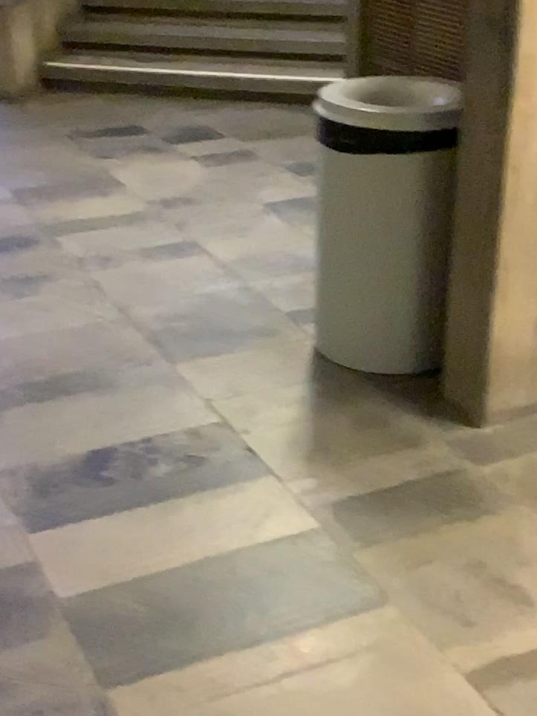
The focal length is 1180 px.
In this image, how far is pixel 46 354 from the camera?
134 inches

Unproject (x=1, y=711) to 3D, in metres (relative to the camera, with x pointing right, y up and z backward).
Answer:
(-0.47, -0.62, -2.05)

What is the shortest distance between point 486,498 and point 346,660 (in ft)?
2.19

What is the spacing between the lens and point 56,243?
4.29 m

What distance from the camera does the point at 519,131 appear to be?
2.69m

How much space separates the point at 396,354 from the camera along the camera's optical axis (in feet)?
10.6

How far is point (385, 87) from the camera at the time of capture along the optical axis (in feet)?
11.1

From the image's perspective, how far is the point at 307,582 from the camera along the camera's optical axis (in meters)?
2.41

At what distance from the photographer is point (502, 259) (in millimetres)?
2805

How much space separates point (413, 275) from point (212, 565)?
1.06 metres

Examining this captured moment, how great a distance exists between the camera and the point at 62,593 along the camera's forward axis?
2.37m

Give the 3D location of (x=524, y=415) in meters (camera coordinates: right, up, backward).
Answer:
(0.66, -0.15, -3.00)

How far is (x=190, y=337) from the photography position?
352cm

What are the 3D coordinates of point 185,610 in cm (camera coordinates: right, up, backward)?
(-16, -50, -232)
